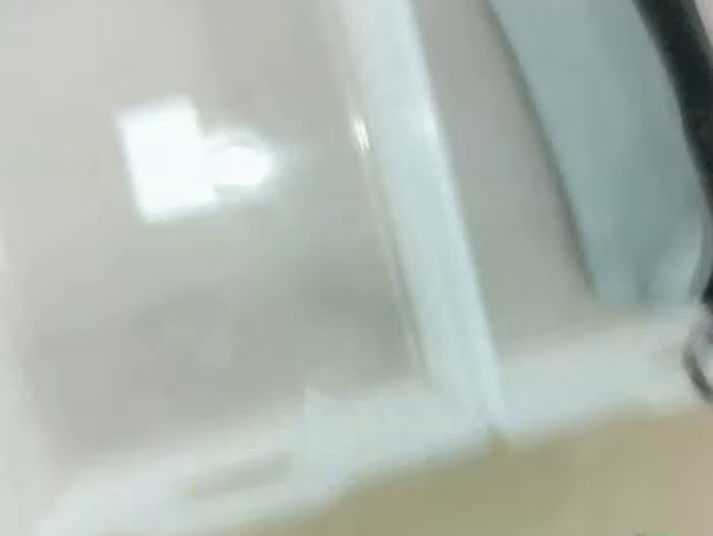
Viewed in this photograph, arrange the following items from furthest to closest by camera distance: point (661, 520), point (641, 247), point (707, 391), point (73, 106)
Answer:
point (661, 520) → point (73, 106) → point (641, 247) → point (707, 391)

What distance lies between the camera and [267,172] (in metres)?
0.339

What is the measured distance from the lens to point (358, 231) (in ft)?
1.123

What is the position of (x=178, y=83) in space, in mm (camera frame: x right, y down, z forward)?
(-84, -87, 334)

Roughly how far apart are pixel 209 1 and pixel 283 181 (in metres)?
0.095

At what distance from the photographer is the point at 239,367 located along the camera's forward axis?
343mm

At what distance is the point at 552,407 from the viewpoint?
0.281 m

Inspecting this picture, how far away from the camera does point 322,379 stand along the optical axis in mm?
346

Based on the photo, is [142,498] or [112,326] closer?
[142,498]

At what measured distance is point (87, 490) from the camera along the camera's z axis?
1.049 feet

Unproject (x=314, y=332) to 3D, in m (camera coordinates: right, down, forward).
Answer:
(-0.020, 0.030, 0.344)

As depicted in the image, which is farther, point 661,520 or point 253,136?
point 661,520

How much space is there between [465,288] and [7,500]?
0.692 ft

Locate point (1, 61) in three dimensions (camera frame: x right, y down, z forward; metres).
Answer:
(-0.176, -0.105, 0.327)

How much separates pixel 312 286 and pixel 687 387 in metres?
0.175

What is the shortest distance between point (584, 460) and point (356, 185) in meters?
0.182

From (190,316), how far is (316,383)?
0.067 meters

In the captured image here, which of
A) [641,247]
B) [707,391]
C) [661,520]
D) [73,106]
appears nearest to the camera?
[707,391]

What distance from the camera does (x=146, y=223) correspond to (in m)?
0.337

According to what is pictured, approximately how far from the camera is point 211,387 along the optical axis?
0.343 metres

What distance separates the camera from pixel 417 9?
1.112ft

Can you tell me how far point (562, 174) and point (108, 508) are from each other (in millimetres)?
256
